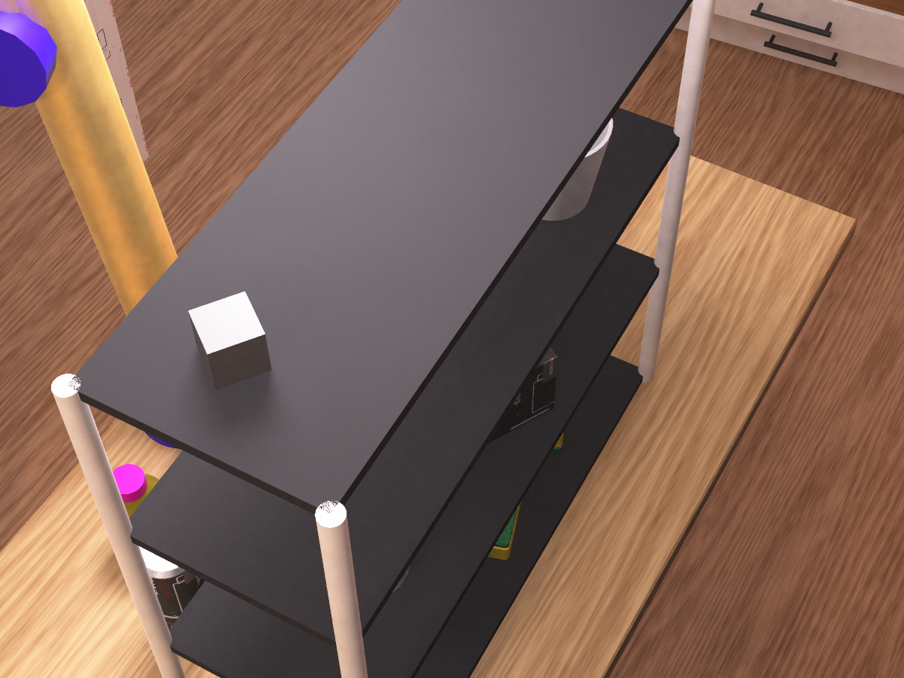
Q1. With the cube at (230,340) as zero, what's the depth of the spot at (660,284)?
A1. 0.51m

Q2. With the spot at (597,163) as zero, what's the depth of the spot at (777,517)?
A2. 1.33m

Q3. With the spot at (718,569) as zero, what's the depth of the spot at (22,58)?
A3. -1.34m

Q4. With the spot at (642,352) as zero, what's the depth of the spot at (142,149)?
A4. 1.50m

